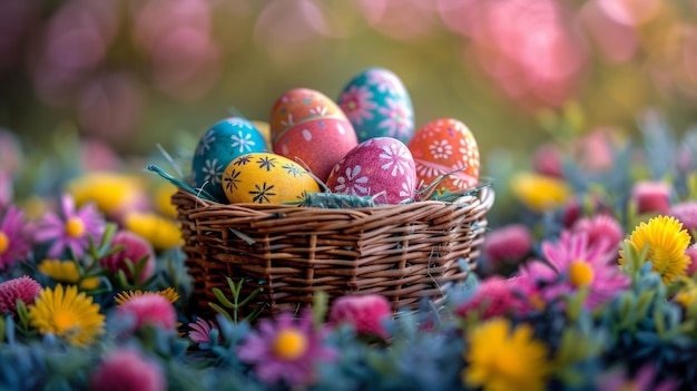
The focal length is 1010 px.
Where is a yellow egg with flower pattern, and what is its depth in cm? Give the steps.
Pixel: (266, 179)
Edges: (223, 177), (318, 185)
Span in the image = sqrt((318 - 223)^2 + (185 - 177)^2) = 95 px
Real span ≈ 5.4 cm
Depth = focal length * real span / span in the image = 1010 * 5.4 / 95 = 57.4 cm
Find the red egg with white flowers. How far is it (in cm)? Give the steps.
Pixel: (311, 130)
Edges: (277, 99), (341, 158)
Span in the image = sqrt((341 - 277)^2 + (158 - 99)^2) = 87 px
Real span ≈ 5.2 cm
Depth = focal length * real span / span in the image = 1010 * 5.2 / 87 = 60.4 cm
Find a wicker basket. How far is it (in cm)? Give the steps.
Pixel: (331, 250)
Edges: (186, 252), (480, 245)
Span in the image = sqrt((480 - 186)^2 + (252 - 245)^2) = 294 px
Real span ≈ 16.0 cm
Depth = focal length * real span / span in the image = 1010 * 16.0 / 294 = 55.0 cm
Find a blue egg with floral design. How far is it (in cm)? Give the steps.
Pixel: (223, 152)
Edges: (196, 186), (249, 120)
Span in the image = sqrt((249 - 196)^2 + (186 - 120)^2) = 85 px
Real span ≈ 5.1 cm
Depth = focal length * real span / span in the image = 1010 * 5.1 / 85 = 60.6 cm
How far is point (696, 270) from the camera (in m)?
0.534
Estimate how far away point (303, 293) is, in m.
0.554
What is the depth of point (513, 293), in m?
0.495
